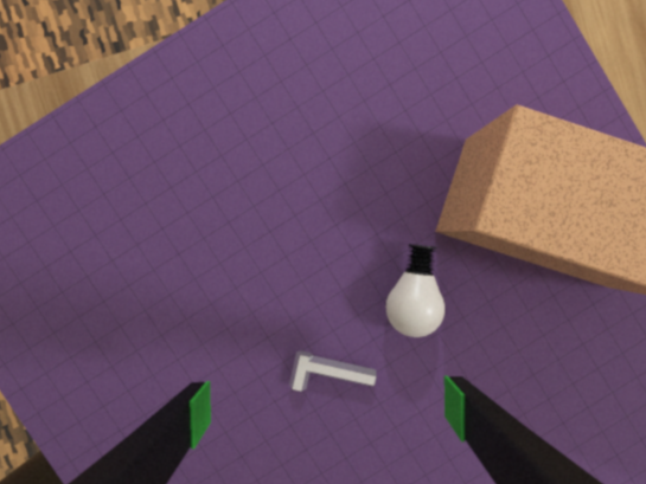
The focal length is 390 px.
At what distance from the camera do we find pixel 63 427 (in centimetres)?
20.6

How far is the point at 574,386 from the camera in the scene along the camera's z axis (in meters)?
0.20

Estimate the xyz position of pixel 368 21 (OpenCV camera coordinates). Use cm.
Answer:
(2.3, -11.2, 20.0)

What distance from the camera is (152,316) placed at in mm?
204

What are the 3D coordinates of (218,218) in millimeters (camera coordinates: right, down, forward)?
(-54, -12, 203)

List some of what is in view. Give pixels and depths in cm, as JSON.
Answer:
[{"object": "box", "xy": [584, 206], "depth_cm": 14.5}, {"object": "hex key", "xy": [327, 369], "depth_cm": 19.6}, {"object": "bulb", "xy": [416, 296], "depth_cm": 17.7}]

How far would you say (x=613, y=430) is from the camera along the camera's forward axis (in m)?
0.20

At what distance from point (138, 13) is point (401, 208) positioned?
1277 mm

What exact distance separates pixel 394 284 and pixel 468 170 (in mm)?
67

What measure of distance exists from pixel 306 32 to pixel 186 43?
0.06 metres

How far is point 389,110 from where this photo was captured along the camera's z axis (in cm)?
20.0

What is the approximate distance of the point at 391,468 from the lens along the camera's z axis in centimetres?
20.4

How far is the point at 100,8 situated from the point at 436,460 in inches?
55.71

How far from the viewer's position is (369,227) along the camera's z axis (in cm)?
20.2

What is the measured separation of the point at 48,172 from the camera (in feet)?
0.67
